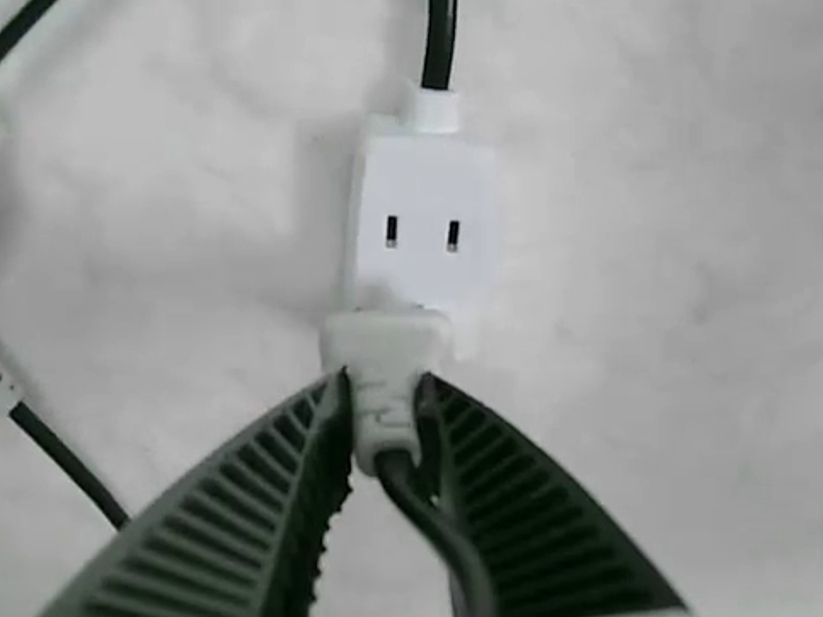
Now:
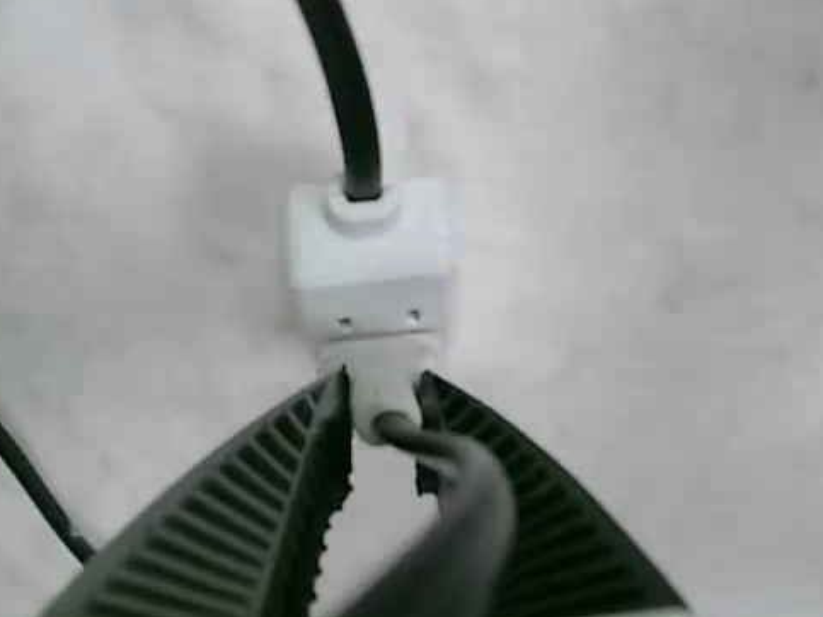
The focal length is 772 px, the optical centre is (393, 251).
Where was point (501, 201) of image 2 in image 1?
[535, 243]
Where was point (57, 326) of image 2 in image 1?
[132, 379]
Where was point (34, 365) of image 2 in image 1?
[113, 415]
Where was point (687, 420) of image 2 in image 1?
[716, 425]
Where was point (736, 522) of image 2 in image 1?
[765, 513]
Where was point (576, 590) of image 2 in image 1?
on the gripper
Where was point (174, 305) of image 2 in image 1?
[238, 354]
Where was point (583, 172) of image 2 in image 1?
[610, 213]
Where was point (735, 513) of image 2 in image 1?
[763, 505]
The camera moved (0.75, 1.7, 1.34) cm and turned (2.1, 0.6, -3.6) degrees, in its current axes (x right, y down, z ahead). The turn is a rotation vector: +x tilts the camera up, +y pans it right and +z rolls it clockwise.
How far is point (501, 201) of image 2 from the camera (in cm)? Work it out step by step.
In image 1: (535, 243)
Lens distortion: small
Without the rotation = (535, 243) rotated by (-2.1, -0.6, 3.6) degrees = (526, 280)
Parallax in y = 280 − 201 = 79 px
Pixels from centre = 280 − 251 = 29 px
Depth = (focal length × move down − pixels from centre × move ahead) / parallax = (772 × 1.7 − 29 × 1.34) / 79 = (1312.4 − 38.86) / 79 = 1273.54 / 79 = 16.1 cm
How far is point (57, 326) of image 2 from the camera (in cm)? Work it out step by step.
In image 1: (132, 379)
Lens distortion: small
Without the rotation = (132, 379) rotated by (-2.1, -0.6, 3.6) degrees = (113, 392)
Parallax in y = 392 − 326 = 66 px
Pixels from centre = 392 − 251 = 141 px
Depth = (focal length × move down − pixels from centre × move ahead) / parallax = (772 × 1.7 − 141 × 1.34) / 66 = (1312.4 − 188.94) / 66 = 1123.46 / 66 = 17.0 cm
